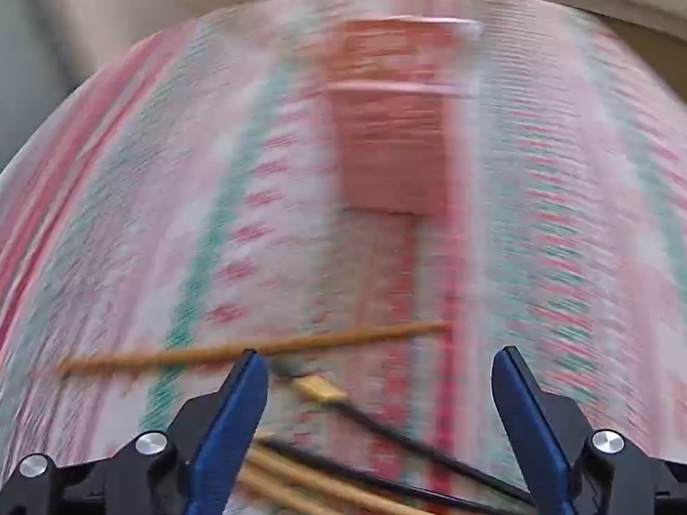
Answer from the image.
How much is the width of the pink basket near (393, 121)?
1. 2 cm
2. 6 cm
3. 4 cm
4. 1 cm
2. 6 cm
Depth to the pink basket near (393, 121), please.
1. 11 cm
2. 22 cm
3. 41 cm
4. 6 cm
2. 22 cm
